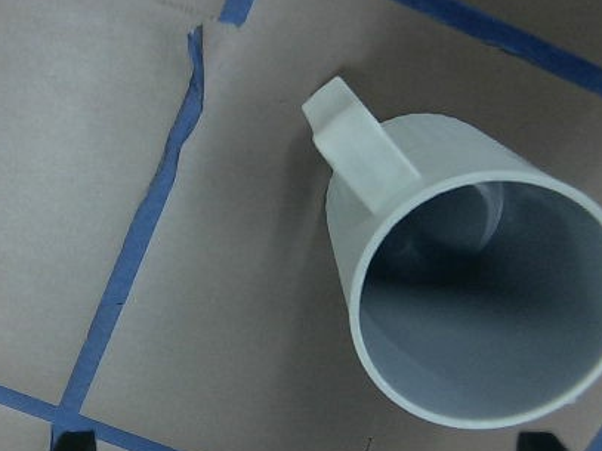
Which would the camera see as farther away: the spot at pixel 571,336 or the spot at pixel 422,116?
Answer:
the spot at pixel 422,116
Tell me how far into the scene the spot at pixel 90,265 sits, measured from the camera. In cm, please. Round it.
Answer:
around 30 cm
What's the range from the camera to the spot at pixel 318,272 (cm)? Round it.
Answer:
around 31 cm
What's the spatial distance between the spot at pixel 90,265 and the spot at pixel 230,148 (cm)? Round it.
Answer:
around 8 cm
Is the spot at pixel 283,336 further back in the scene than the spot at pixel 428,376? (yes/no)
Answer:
yes
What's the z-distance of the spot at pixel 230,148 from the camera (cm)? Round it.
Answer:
around 28 cm
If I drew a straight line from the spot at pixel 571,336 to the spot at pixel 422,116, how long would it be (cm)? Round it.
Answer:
around 10 cm
